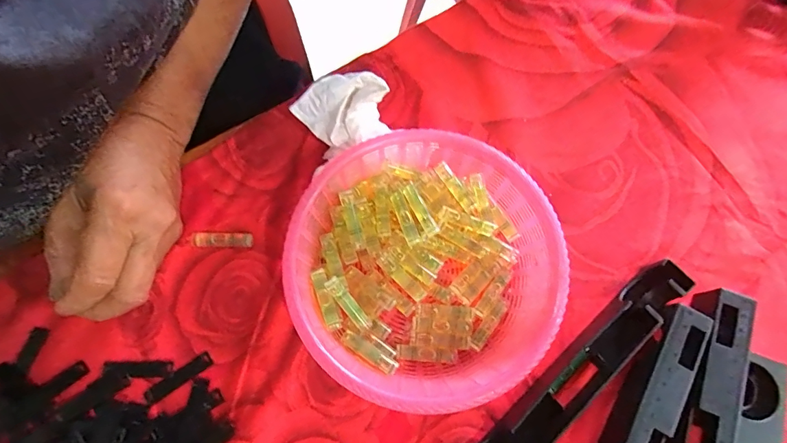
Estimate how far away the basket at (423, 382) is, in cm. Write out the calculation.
Opposite edges: (282, 271), (570, 271)
Actual size ≈ 18.9 cm
Apparent size = 570 − 282 = 288 px
Focal length ≈ 430 px
Distance from the camera = focal length × actual size / apparent size = 430 × 18.9 / 288 = 28.2 cm
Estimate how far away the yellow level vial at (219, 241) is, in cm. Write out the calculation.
Opposite edges: (192, 239), (253, 240)
Actual size ≈ 4.4 cm
Apparent size = √((253 − 192)² + (240 − 239)²) = 61 px
Distance from the camera = focal length × actual size / apparent size = 430 × 4.4 / 61 = 31.0 cm
